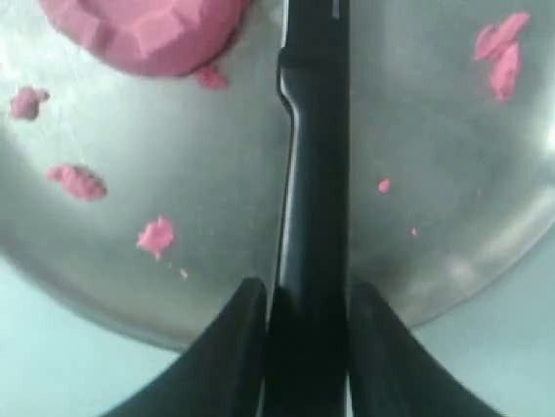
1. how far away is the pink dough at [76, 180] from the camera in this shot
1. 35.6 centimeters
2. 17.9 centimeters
2.
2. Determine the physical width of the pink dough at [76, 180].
1.1 centimeters
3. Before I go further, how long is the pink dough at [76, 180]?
2.0 centimeters
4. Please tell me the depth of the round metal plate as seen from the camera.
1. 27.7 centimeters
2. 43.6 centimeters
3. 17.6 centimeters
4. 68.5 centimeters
3.
